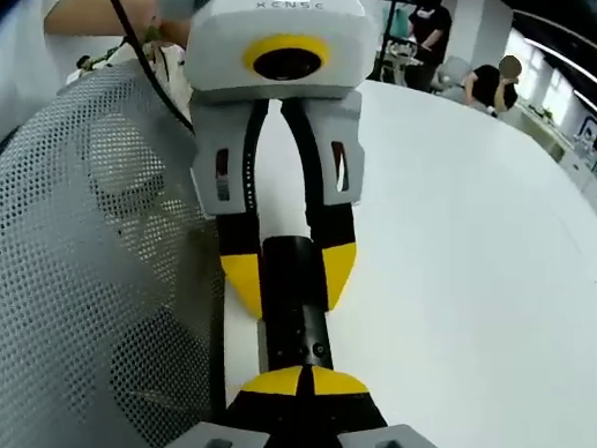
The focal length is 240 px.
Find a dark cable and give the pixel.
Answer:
(140, 51)

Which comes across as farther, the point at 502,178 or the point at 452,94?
the point at 452,94

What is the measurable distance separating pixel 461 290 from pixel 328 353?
133 millimetres

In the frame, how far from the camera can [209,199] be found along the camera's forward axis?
0.399 feet

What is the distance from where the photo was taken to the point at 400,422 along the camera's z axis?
106 mm

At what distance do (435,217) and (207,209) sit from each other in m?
0.220

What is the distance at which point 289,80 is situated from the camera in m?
0.083

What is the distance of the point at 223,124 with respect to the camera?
4.37 inches

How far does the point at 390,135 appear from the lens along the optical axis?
346 mm

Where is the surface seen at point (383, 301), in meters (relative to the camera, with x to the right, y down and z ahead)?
(0.063, 0.057, 0.166)

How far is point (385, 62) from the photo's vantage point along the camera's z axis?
1.657 m

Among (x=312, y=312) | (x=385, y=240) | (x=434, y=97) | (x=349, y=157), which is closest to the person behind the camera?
(x=349, y=157)

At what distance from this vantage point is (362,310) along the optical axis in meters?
0.161

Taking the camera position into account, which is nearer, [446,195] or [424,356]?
[424,356]

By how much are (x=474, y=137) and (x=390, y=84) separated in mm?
306

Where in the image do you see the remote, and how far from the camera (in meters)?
[291, 305], 0.148 meters

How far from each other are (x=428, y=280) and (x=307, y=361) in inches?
4.84

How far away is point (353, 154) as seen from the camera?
0.412 ft

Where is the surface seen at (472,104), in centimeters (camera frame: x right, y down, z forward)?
(134.1, -98.1, 137.4)
